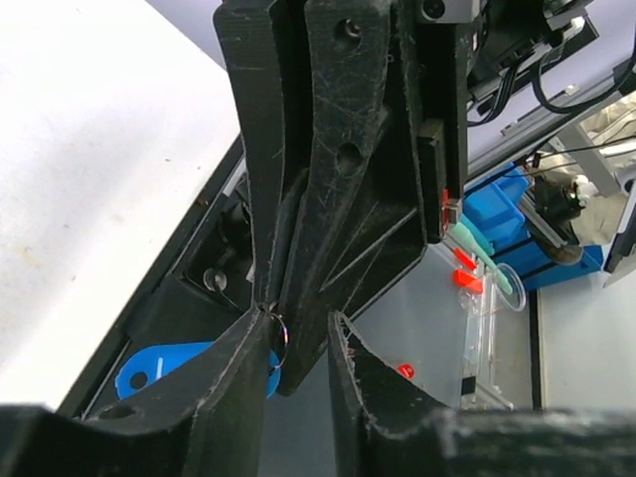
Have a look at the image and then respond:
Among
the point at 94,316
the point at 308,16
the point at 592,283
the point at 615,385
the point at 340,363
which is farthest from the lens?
the point at 592,283

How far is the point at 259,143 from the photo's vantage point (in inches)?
6.06

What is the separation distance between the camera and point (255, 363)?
5.03 inches

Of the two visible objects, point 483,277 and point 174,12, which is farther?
point 483,277

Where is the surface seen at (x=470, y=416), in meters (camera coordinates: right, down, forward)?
(0.011, 0.013, 0.033)

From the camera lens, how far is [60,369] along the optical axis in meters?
0.428

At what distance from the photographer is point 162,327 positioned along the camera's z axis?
0.507m

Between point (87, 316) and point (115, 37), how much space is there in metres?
0.380

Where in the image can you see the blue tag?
[162, 369]

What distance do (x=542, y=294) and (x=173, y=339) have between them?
270.8 cm

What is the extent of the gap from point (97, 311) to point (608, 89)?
0.672 meters

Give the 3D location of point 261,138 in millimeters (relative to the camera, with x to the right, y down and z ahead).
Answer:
(-18, -31, 153)

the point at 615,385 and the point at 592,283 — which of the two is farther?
the point at 592,283

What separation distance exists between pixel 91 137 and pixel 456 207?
492mm

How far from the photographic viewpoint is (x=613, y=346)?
7.426 feet

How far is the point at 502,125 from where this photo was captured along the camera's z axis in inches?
28.66

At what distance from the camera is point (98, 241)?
0.503 meters

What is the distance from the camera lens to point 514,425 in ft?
0.107
